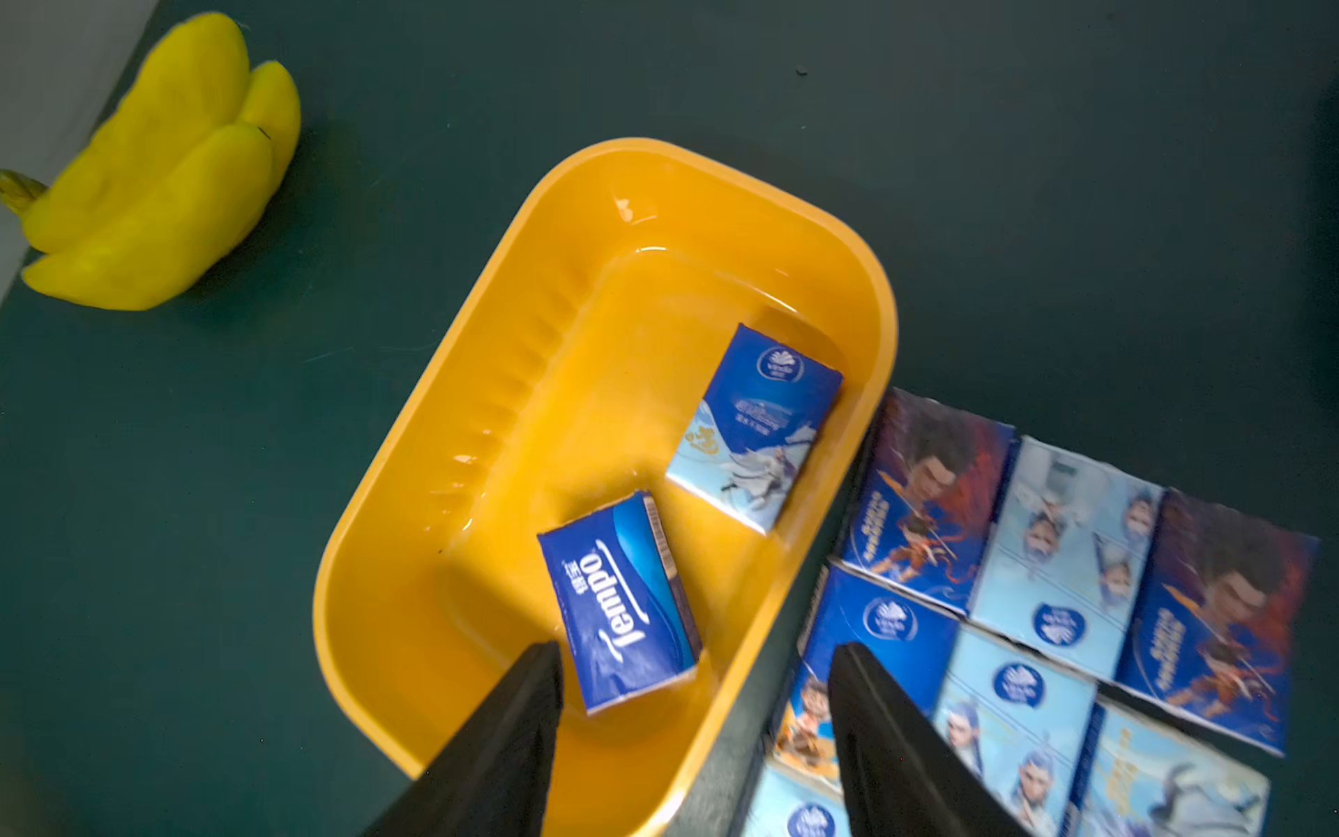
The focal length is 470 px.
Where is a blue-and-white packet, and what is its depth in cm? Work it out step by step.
Location: (753, 427)
Edge pixels: (714, 508), (794, 350)
Size in the image = √((794 - 714)² + (508 - 350)²) = 177 px
True size ≈ 7.5 cm
Distance = focal length × true size / size in the image = 470 × 7.5 / 177 = 19.9 cm
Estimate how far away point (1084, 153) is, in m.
0.245
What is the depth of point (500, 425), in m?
0.248
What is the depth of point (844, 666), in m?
0.090
